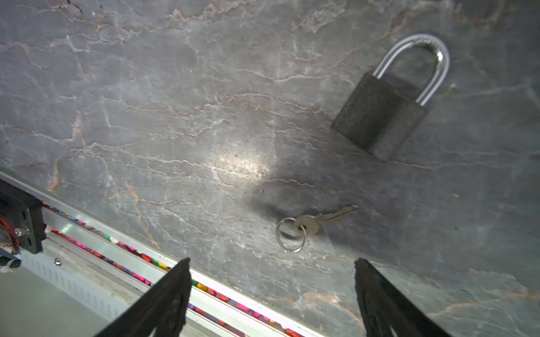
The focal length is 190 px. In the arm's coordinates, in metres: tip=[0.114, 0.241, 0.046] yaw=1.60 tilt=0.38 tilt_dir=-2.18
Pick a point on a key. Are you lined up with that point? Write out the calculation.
Key: pixel (312, 222)
Spot straight below the gripper: (287, 228)
Error right in the picture ≈ 0.016 m
Error up in the picture ≈ 0.007 m
Picture right, in the arm's axes = (cos(yaw), sin(yaw)) = (cos(1.60), sin(1.60)) = (-0.029, 1.000)
Picture up, in the arm's axes = (-sin(yaw), cos(yaw)) = (-1.000, -0.029)
Move = error right * picture right + error up * picture up = 0.016 * (-0.029, 1.000) + 0.007 * (-1.000, -0.029) = (-0.007, 0.016) m
Target = tip + move = (0.114, 0.241) + (-0.007, 0.016) = (0.107, 0.257) m
Length of the move = sqrt((-0.007)^2 + 0.016^2) = 0.017 m
Lined up (within 0.02 m)? 0.017 < 0.02, so yes
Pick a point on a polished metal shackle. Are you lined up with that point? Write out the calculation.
Polished metal shackle: pixel (428, 41)
Spot straight below the gripper: (287, 228)
Error right in the picture ≈ 0.062 m
Error up in the picture ≈ 0.099 m
Picture right, in the arm's axes = (cos(yaw), sin(yaw)) = (cos(1.60), sin(1.60)) = (-0.029, 1.000)
Picture up, in the arm's axes = (-sin(yaw), cos(yaw)) = (-1.000, -0.029)
Move = error right * picture right + error up * picture up = 0.062 * (-0.029, 1.000) + 0.099 * (-1.000, -0.029) = (-0.101, 0.059) m
Target = tip + move = (0.114, 0.241) + (-0.101, 0.059) = (0.013, 0.300) m
Length of the move = sqrt((-0.101)^2 + 0.059^2) = 0.117 m
Lined up (within 0.02 m)? 0.117 >= 0.02, so no
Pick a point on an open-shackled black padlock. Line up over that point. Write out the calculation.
Open-shackled black padlock: pixel (377, 118)
Spot straight below the gripper: (287, 228)
Error right in the picture ≈ 0.044 m
Error up in the picture ≈ 0.069 m
Picture right, in the arm's axes = (cos(yaw), sin(yaw)) = (cos(1.60), sin(1.60)) = (-0.029, 1.000)
Picture up, in the arm's axes = (-sin(yaw), cos(yaw)) = (-1.000, -0.029)
Move = error right * picture right + error up * picture up = 0.044 * (-0.029, 1.000) + 0.069 * (-1.000, -0.029) = (-0.070, 0.042) m
Target = tip + move = (0.114, 0.241) + (-0.070, 0.042) = (0.044, 0.283) m
Length of the move = sqrt((-0.070)^2 + 0.042^2) = 0.082 m
Lined up already (within 0.02 m)? 0.082 >= 0.02, so no
